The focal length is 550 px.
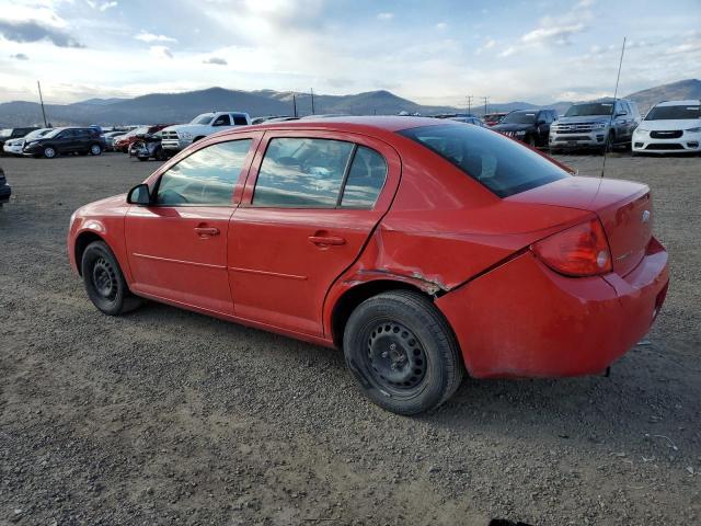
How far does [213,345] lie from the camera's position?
4.12 m

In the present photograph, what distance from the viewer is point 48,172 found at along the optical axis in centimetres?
1998

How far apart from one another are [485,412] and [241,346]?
187 centimetres

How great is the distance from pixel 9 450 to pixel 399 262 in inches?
89.3

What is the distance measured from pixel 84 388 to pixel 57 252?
176 inches

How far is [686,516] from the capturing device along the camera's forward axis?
2.25m

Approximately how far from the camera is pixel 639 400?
3.13 metres

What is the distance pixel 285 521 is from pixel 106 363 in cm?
218

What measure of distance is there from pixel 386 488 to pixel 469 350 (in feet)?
2.54

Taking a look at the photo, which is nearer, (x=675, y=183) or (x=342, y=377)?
(x=342, y=377)

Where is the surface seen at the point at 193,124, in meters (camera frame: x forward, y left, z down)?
(24.41, 7.03, -6.19)

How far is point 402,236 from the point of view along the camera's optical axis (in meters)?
2.84

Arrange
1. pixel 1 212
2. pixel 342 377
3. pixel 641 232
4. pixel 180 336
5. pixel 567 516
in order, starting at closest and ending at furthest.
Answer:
pixel 567 516
pixel 641 232
pixel 342 377
pixel 180 336
pixel 1 212

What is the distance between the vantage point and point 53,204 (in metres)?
11.6

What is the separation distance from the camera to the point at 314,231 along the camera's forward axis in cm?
314

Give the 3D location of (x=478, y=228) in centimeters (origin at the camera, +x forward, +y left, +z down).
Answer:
(262, -61, -17)

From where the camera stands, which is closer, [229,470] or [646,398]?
[229,470]

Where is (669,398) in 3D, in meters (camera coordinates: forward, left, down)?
(3.13, -1.83, 0.78)

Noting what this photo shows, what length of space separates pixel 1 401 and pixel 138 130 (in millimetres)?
32512

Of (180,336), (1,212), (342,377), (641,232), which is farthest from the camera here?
(1,212)

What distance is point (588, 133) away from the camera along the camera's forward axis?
17.8 meters

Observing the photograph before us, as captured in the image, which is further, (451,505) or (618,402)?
(618,402)

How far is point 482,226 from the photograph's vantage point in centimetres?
261
